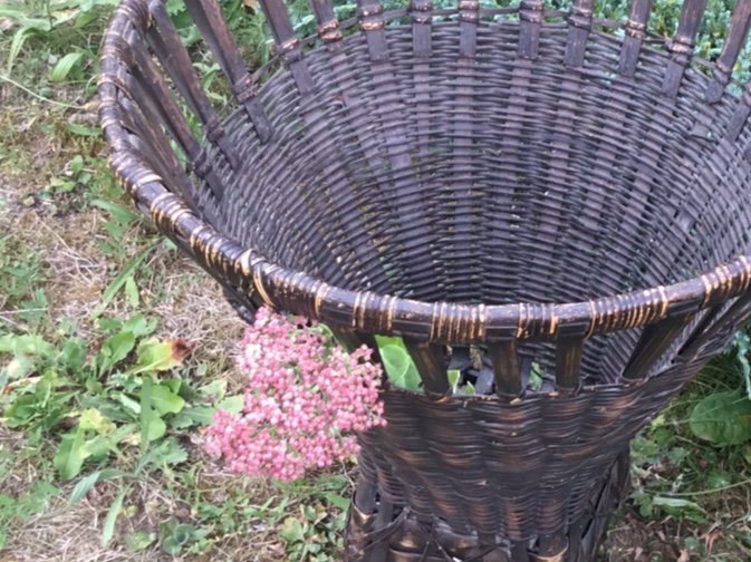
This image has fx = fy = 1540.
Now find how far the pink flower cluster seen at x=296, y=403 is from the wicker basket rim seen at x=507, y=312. Approximately 117 millimetres.
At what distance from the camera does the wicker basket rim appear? Approximately 749 millimetres.
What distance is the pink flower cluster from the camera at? Approximately 770 millimetres.
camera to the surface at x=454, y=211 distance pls Approximately 1141 millimetres.
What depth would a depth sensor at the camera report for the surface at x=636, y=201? Approximately 1095 millimetres.
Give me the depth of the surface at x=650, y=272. Approximately 1092 millimetres.
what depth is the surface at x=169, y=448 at Approximately 1227 millimetres.
